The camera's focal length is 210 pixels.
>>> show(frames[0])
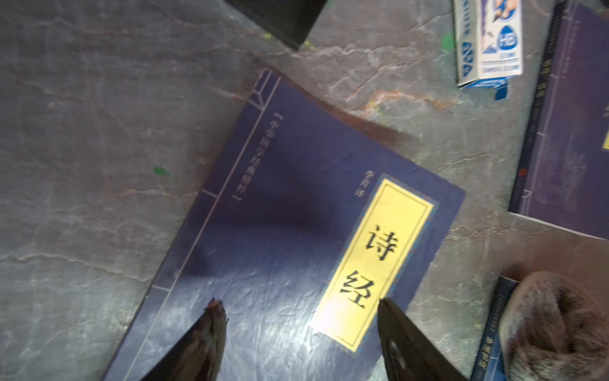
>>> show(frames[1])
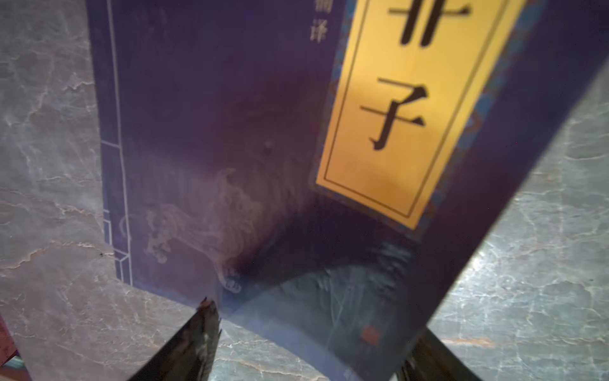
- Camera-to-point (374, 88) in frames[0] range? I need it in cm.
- 14.7 centimetres
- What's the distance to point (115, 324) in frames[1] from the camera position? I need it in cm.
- 18.2 centimetres
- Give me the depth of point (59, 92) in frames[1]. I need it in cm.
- 12.4 centimetres
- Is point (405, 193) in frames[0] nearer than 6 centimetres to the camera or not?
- no
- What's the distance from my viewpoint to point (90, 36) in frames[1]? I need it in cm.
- 11.1 centimetres
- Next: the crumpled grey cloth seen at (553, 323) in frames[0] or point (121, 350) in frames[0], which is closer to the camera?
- point (121, 350) in frames[0]
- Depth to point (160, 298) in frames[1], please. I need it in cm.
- 16.2 centimetres
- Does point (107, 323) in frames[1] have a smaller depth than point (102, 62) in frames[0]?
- no
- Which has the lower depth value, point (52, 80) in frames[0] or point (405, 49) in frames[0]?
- point (52, 80) in frames[0]
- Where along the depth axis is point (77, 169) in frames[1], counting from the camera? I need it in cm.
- 13.8 centimetres
